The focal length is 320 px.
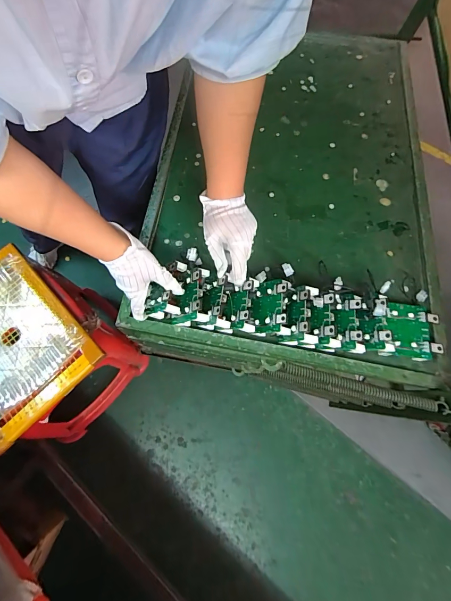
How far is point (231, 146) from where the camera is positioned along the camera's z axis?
418 mm

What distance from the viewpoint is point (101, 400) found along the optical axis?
0.933 m

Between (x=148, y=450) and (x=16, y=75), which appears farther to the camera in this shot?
(x=148, y=450)

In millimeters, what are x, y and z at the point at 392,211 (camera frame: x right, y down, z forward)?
(331, -188, 679)

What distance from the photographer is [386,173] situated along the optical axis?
0.704 m

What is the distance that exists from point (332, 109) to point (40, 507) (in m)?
1.191

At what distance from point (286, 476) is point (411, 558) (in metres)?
0.364

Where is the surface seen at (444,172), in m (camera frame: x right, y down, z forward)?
(0.833, -0.510, 1.302)

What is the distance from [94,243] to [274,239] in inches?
14.08

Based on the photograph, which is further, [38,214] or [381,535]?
[381,535]

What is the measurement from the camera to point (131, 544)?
2.789 feet

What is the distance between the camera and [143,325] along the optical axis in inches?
21.64

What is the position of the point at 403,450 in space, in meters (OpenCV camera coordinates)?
(0.536, 0.444, 1.175)

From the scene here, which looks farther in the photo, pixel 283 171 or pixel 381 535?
pixel 381 535

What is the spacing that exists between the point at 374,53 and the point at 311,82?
206 millimetres

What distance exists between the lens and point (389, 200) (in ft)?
2.236

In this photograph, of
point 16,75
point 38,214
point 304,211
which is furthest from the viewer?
point 304,211

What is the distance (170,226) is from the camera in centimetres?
61.7

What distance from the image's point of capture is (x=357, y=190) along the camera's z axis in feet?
2.241

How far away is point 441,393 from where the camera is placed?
0.587 meters

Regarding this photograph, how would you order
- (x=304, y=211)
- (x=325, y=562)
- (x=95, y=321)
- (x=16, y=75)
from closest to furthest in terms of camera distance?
(x=16, y=75) → (x=304, y=211) → (x=95, y=321) → (x=325, y=562)

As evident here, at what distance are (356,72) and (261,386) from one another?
0.934m

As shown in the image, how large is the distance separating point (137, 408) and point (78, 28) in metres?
1.051
